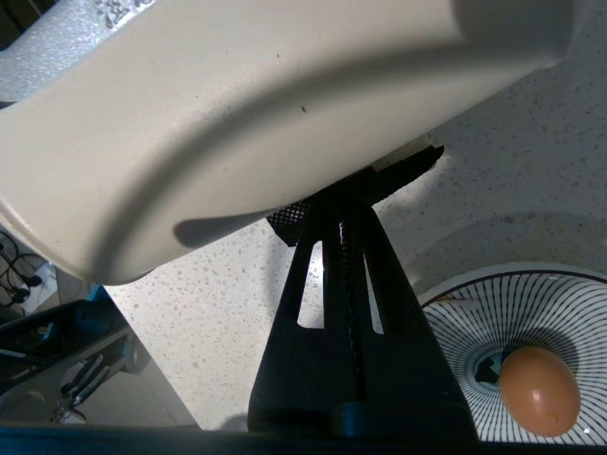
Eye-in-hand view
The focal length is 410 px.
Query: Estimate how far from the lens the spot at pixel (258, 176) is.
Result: 7.8 cm
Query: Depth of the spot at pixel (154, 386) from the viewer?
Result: 146.7 cm
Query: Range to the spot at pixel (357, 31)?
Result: 6.2 cm
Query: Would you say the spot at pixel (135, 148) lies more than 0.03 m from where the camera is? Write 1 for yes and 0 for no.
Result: 1
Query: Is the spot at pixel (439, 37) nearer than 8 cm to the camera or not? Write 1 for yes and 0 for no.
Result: 1
